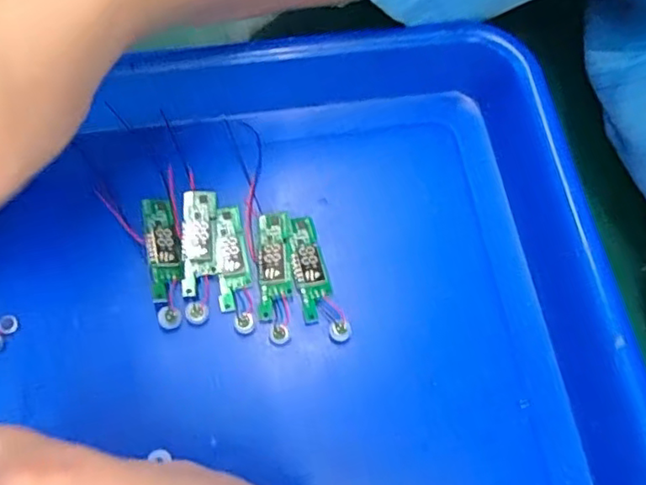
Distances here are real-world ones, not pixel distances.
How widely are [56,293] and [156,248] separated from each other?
0.04 meters

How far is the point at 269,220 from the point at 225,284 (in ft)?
0.10

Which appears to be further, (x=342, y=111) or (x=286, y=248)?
(x=342, y=111)

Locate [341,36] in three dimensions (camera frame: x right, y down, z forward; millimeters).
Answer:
(8, -85, 249)

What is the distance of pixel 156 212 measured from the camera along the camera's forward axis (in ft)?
0.78

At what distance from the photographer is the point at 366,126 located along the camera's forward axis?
0.27 m

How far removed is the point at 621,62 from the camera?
224mm

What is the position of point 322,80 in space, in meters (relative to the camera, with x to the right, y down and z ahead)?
(0.000, -0.070, 0.259)

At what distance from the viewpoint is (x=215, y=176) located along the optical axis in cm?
25.6

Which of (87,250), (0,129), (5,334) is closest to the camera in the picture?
(0,129)

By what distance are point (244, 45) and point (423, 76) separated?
0.255 ft

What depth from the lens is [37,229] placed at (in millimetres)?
235

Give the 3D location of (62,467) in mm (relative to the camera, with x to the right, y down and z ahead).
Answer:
(-57, 49, 134)

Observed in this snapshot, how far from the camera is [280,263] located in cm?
22.9

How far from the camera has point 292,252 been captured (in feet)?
0.76

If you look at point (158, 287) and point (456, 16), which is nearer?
point (158, 287)

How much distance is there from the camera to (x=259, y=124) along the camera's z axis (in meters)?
0.26

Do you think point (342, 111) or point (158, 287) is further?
point (342, 111)

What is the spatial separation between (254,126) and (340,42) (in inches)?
1.98

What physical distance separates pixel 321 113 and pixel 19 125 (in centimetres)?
12.3

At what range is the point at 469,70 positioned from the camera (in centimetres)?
26.0

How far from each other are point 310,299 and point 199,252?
45 mm

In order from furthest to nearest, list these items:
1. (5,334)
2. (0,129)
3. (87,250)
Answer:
(87,250) → (5,334) → (0,129)
